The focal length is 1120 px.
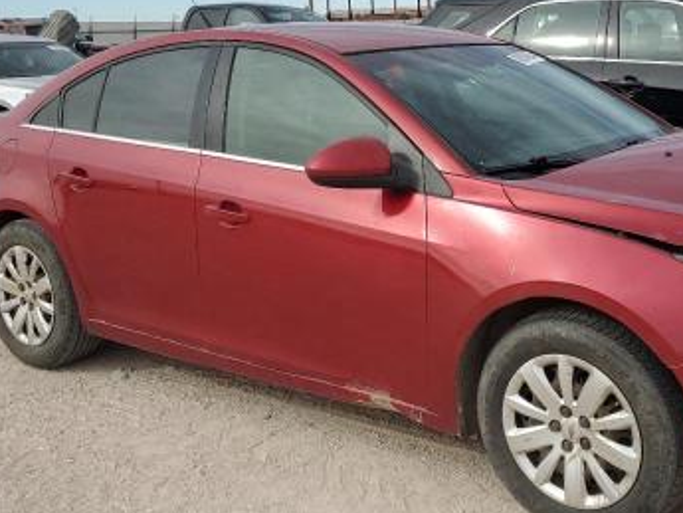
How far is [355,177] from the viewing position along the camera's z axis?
3.57m

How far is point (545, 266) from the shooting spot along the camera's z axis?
3259 mm

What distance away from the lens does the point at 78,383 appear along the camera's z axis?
16.7 ft

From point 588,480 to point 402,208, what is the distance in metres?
1.03

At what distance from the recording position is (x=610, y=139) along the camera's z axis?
410 centimetres

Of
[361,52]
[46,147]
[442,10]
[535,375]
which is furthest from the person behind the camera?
[442,10]

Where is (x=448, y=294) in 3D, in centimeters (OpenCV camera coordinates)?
(34, 12, 352)

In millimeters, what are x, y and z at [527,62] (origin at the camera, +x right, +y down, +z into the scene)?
(774, -808, 4585)

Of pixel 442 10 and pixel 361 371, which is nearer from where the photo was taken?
pixel 361 371

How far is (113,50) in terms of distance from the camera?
5012 millimetres

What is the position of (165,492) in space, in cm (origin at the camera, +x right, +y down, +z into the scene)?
(-59, 79, 392)

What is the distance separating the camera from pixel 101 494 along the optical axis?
155 inches

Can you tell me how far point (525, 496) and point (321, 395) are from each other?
0.89 m

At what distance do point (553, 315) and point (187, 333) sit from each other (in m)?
1.71

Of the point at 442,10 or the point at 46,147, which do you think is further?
the point at 442,10

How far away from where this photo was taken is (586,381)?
128 inches

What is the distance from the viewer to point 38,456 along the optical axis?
169 inches

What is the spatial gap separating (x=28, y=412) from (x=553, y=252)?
2.50 meters

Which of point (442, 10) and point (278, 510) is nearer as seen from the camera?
point (278, 510)

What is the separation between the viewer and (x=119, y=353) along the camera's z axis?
17.9 ft

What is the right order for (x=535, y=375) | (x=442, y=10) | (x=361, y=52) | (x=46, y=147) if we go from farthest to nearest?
(x=442, y=10) → (x=46, y=147) → (x=361, y=52) → (x=535, y=375)

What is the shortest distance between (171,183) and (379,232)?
1086 mm

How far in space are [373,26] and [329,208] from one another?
49.0 inches
